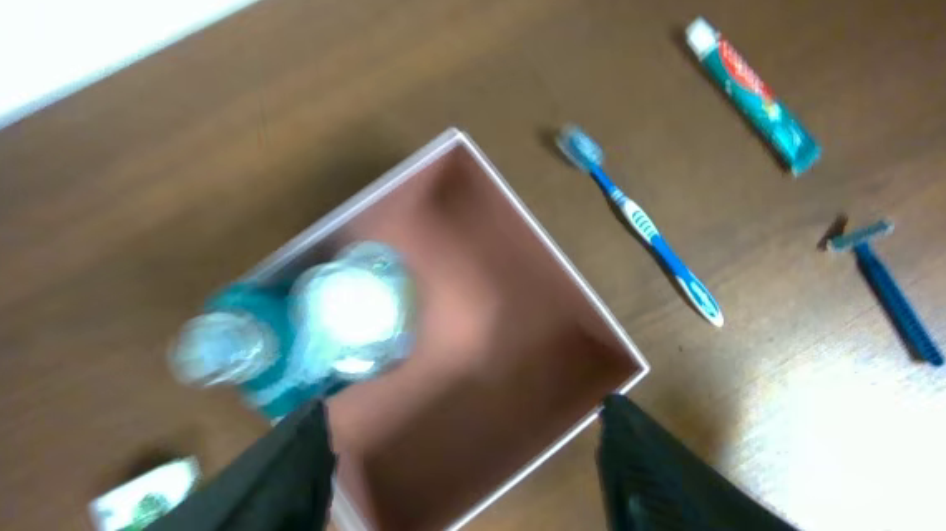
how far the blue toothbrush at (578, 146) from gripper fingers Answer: That's about 0.355 meters.
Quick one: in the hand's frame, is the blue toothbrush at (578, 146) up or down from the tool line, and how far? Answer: It's 0.053 meters down.
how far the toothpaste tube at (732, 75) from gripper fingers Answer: That's about 0.436 meters.
